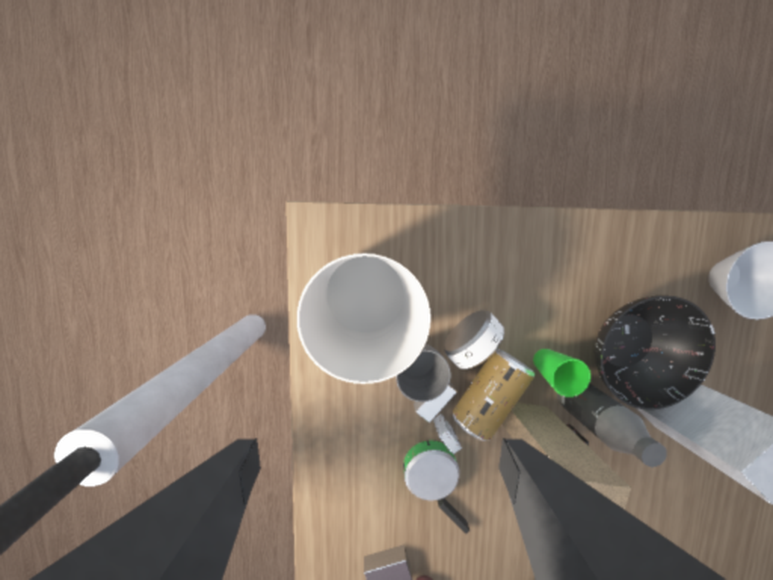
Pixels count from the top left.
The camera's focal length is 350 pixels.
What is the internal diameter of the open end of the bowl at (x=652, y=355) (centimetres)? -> Around 15.9 cm
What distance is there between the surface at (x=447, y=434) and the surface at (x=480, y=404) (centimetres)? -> Around 6.7 cm
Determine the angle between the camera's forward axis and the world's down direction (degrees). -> Around 9°
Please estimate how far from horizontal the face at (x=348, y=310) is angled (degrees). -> Around 0°
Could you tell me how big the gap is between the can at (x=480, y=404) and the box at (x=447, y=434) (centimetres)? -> Around 1.6 cm
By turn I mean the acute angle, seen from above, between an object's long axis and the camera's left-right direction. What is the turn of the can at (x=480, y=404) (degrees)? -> Around 58°
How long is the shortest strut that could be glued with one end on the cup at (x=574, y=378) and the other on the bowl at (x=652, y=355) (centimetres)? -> Around 2.2 cm
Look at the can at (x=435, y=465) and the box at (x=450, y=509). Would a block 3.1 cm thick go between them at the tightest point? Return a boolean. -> False
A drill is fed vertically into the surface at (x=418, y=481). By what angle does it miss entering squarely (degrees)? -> Around 0°
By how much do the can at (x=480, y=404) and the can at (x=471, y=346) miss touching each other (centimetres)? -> Around 2.5 cm
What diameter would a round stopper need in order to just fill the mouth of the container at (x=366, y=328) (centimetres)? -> Around 13.4 cm
